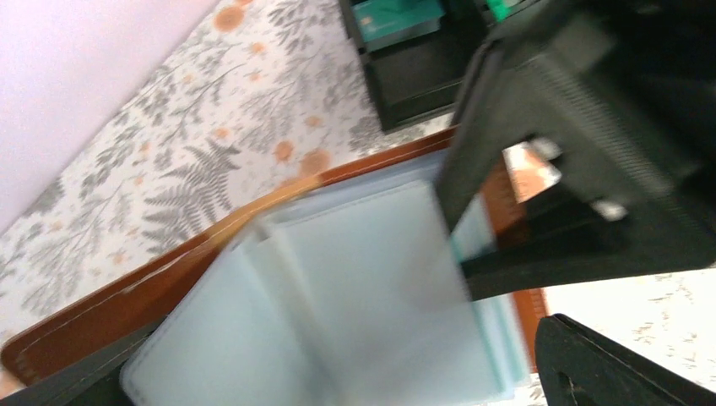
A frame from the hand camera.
> Which object, pixel [75, 109] or pixel [553, 189], has more distance to the camera? Answer in a sentence.
My answer is pixel [75, 109].
> Which object, pixel [167, 150] or pixel [210, 340], has more distance to the camera? Answer in a sentence.
My answer is pixel [167, 150].
> Which object, pixel [148, 289] or pixel [431, 64], has more distance to the camera? Answer in a sentence.
My answer is pixel [431, 64].
> i need the depth for pixel [75, 45]
Tell me briefly.
37.7 centimetres from the camera.
